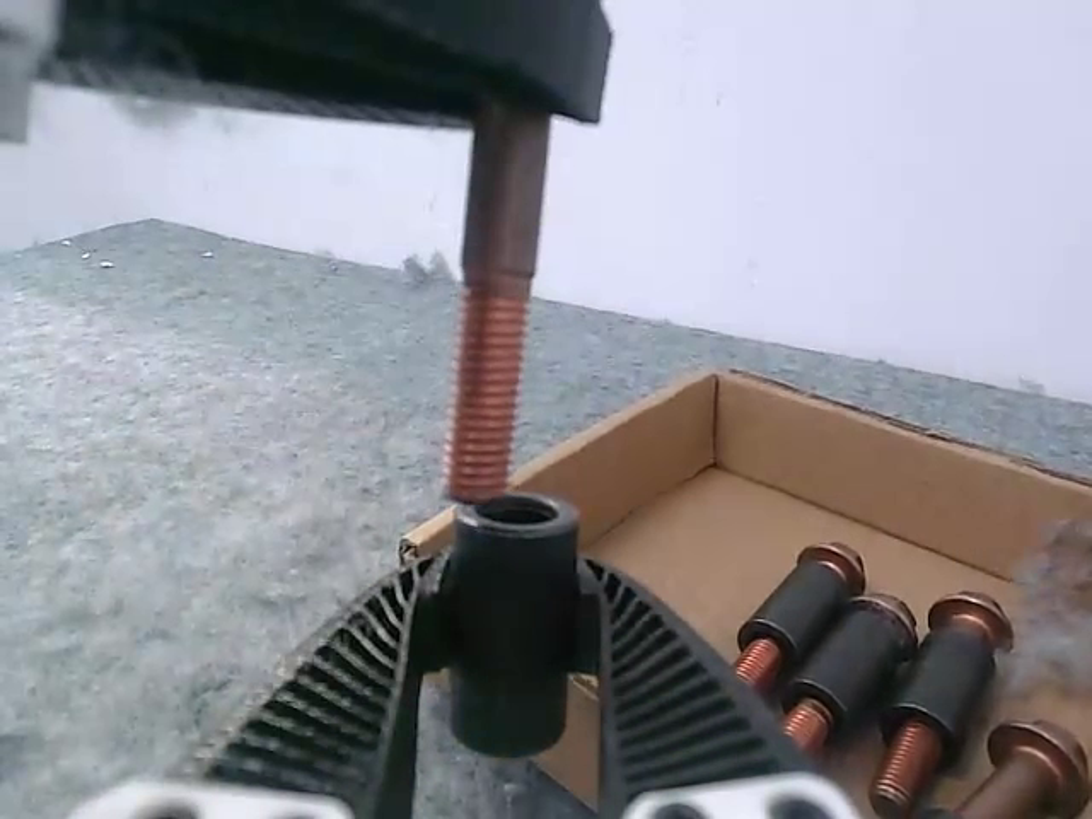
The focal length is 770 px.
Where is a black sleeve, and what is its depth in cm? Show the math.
Location: (509, 635)
Endpoints: (449, 625), (579, 625)
Span in the image = 579 - 449 = 130 px
Physical span ≈ 2.0 cm
Distance = focal length * physical span / span in the image = 770 * 2.0 / 130 = 11.8 cm
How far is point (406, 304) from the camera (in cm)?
48.4
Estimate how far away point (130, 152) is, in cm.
63.6
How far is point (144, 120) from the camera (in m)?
0.613
